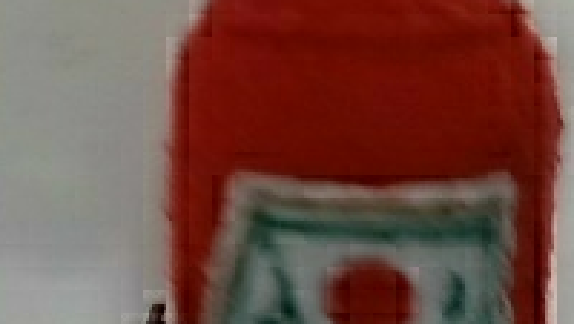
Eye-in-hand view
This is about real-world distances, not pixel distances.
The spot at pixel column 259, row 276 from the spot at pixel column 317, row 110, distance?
About 0.031 metres apart.
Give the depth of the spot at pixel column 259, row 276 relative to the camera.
Close to 0.154 metres.
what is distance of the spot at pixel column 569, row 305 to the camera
It's about 0.191 metres away.
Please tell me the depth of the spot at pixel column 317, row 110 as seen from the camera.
Somewhere near 0.153 metres.
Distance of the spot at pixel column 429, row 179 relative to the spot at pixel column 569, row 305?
0.059 metres or so.
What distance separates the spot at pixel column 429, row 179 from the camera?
I'd estimate 0.153 metres.
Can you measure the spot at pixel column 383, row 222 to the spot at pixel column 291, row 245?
About 0.016 metres, straight-line.
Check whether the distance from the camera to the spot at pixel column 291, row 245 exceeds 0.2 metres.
no
